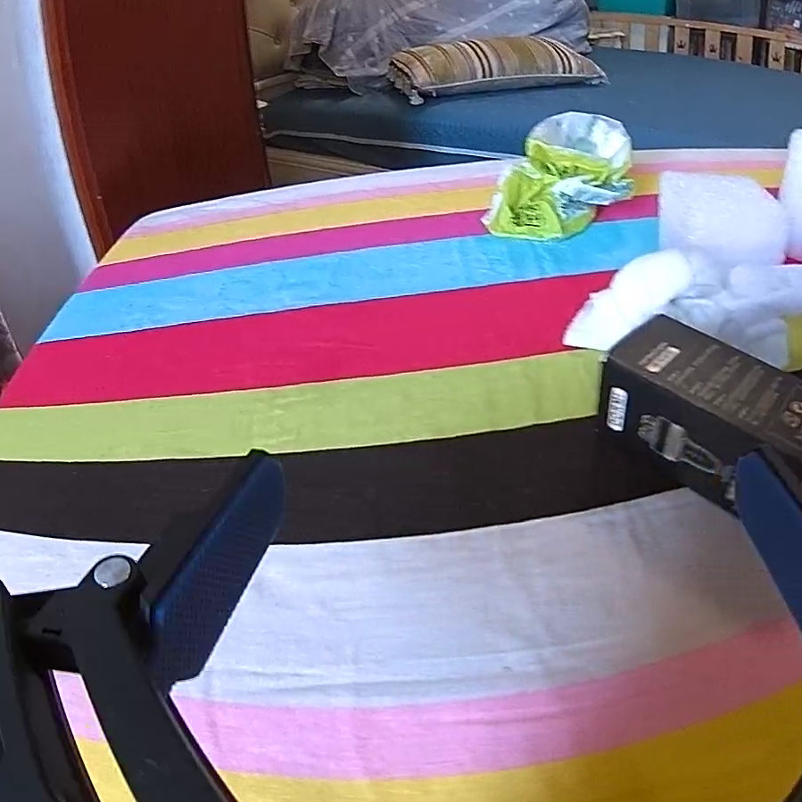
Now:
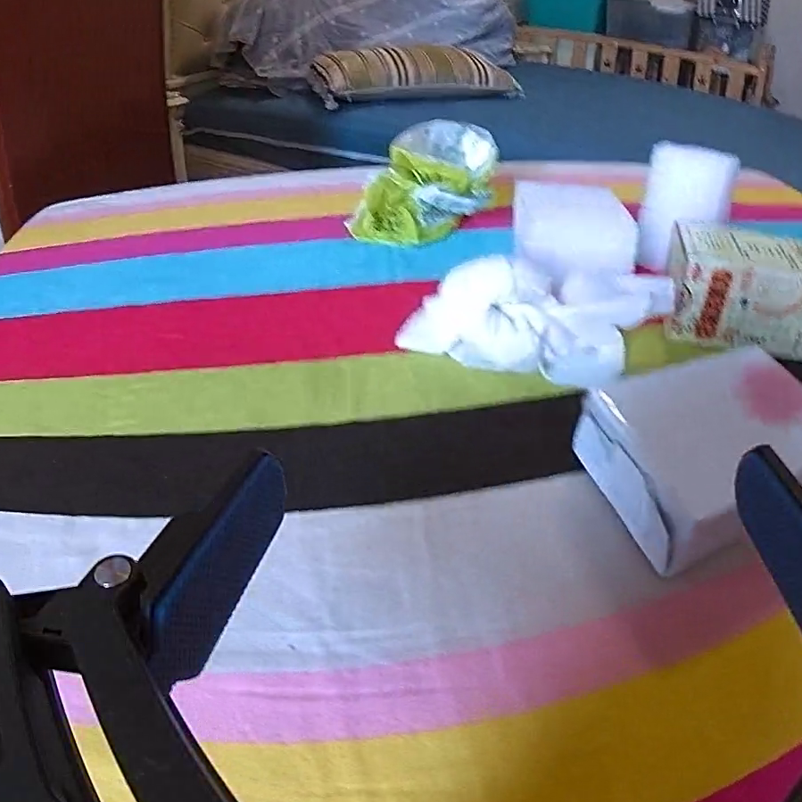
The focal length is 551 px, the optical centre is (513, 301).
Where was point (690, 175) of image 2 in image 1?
out of view
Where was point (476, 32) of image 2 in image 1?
[551, 21]
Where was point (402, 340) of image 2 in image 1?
[572, 338]
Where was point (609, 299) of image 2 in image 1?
[776, 289]
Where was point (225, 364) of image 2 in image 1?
[384, 372]
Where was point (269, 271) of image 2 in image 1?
[410, 272]
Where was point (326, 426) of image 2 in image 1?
[508, 432]
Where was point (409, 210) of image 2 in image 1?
[548, 203]
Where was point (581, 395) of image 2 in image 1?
hidden
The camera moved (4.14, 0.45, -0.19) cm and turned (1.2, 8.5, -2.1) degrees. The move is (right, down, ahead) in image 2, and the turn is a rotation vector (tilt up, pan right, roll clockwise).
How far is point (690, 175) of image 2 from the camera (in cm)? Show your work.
Same point in image 1: out of view, so can't triangulate
Depth by eye ≈ 31.0 cm
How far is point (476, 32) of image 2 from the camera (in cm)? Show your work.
Same point in image 1: (551, 21)
Lens distortion: too large to triangulate
Depth by eye ≈ 202.6 cm
